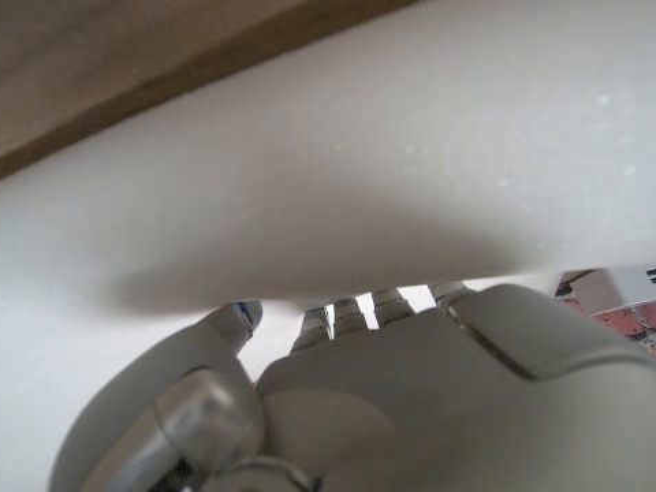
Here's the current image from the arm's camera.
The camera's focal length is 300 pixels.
Which is the more distant of the surface at column 242, row 118 and the surface at column 140, row 297? surface at column 140, row 297
Is the gap between the camera and the surface at column 90, row 294 smaller than 19 centimetres? Return a boolean. true
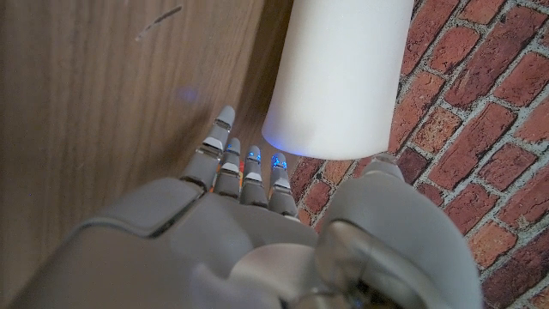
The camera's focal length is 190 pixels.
Which is the more distant of the surface at column 93, row 21 and the surface at column 471, row 99? surface at column 471, row 99
Is the gap between the camera and the surface at column 196, row 129 smaller than 28 centimetres? Return a boolean. true
